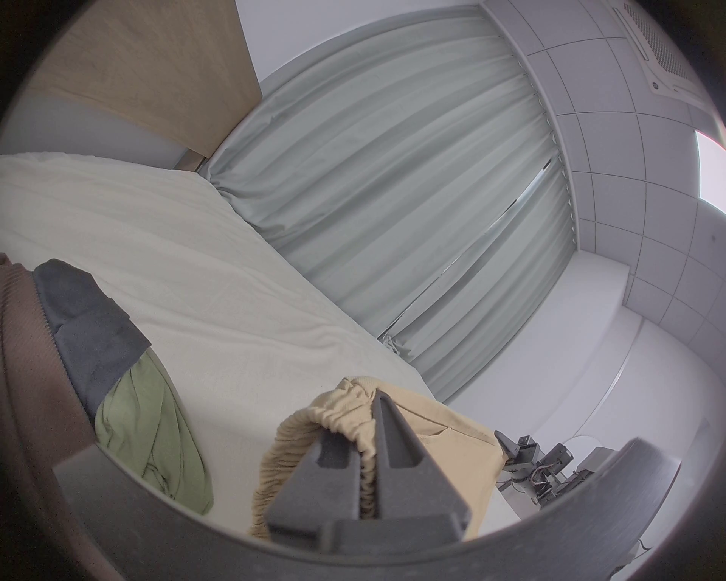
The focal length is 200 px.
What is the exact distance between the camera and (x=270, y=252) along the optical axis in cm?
83.3

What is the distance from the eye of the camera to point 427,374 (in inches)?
65.26

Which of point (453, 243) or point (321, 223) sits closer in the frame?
point (321, 223)

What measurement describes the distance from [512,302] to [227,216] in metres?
2.21

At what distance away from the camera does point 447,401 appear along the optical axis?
6.179ft

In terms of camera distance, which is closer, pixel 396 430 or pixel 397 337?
pixel 396 430

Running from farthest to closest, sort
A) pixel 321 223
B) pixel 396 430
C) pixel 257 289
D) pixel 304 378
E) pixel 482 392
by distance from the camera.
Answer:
pixel 482 392 > pixel 321 223 > pixel 257 289 > pixel 304 378 > pixel 396 430

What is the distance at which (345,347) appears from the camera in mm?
716

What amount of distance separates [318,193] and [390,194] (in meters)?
0.38

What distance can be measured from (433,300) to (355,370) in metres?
0.91

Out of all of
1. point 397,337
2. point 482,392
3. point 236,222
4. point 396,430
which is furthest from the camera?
point 482,392

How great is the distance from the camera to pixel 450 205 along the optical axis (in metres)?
1.10

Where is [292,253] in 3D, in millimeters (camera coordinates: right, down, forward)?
(-369, -196, 980)

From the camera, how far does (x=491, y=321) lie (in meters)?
1.58

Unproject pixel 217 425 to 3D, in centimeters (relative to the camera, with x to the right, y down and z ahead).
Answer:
(-16.8, 15.5, 16.5)

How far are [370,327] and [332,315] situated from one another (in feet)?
1.55

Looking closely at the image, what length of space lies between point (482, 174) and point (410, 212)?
64.4 centimetres

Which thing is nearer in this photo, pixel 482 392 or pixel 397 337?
pixel 397 337

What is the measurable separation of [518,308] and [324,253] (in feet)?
6.26

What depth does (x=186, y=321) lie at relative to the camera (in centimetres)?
22.5

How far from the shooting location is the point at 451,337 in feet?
5.12

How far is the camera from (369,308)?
4.104ft

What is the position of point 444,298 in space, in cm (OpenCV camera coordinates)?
(58.9, 5.4, 135.4)
